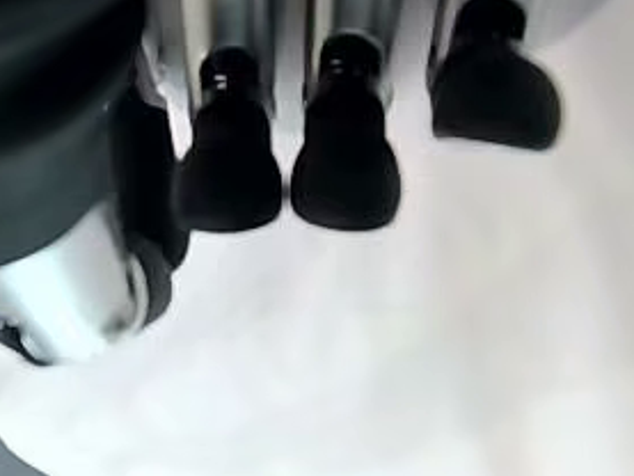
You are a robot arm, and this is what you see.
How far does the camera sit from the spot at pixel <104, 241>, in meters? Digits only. 0.090
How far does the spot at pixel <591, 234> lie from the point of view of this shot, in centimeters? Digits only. 13.6
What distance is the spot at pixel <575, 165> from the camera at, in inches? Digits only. 5.1
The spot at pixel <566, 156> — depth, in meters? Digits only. 0.127
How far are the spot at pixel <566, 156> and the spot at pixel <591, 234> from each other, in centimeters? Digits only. 1.7
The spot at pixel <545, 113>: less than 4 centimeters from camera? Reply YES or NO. NO.
